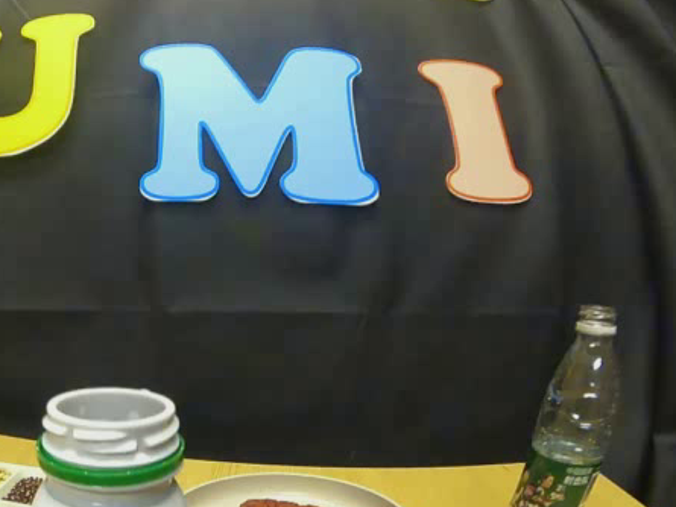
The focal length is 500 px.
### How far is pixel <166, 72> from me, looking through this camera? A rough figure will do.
69 centimetres.

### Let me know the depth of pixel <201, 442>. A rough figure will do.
64 centimetres.

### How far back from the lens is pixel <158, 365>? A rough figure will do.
63 centimetres.

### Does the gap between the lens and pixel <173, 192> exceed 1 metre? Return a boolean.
False

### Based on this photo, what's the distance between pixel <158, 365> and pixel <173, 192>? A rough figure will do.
28 centimetres.

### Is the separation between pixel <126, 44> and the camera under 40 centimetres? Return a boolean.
False

